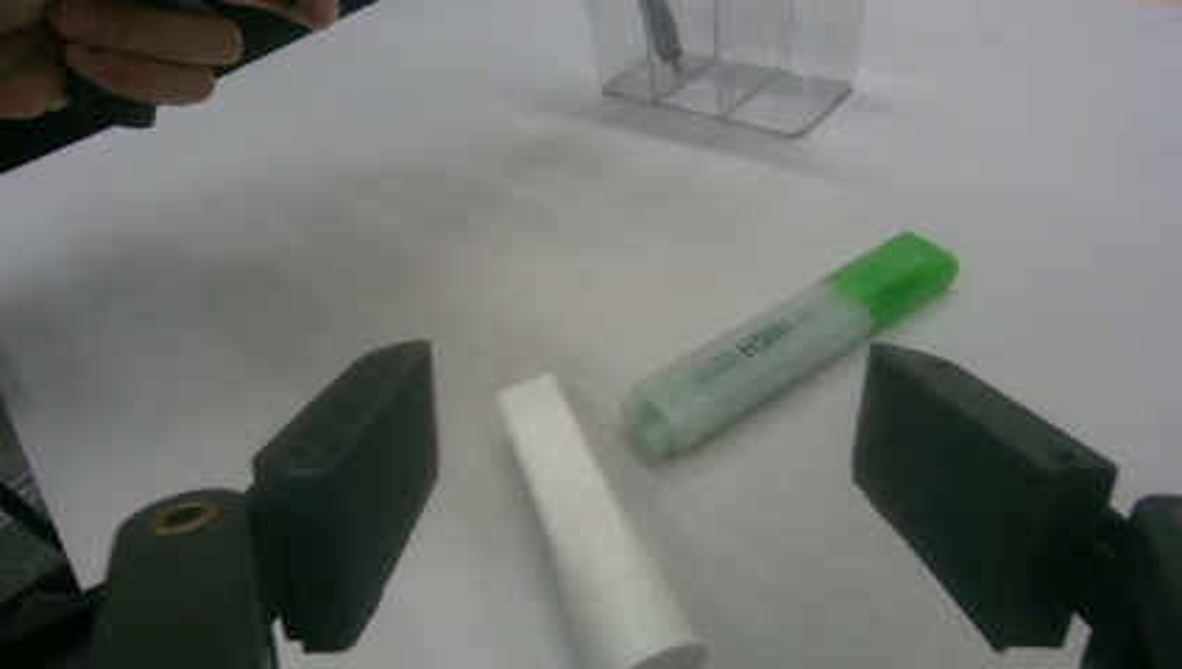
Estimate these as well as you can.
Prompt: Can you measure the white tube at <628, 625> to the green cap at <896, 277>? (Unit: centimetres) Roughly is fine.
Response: 14

